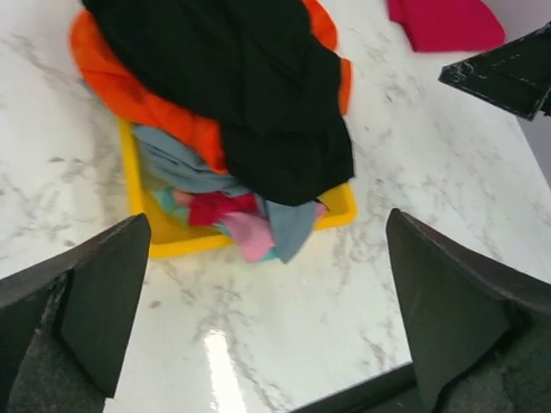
Which way should the end effector shift to line up with the black cloth located at <206, 20>, left or right?
left

would 20 in of forward travel leave the gripper short of the black cloth located at <206, 20>
(Y/N)
N

Compute the distance between the fingertips and the yellow basket located at <341, 202>. Report lengths in inches.
14.5

Figure out the distance from the fingertips to the orange t-shirt located at <124, 95>. Report lengths in inches.
12.1

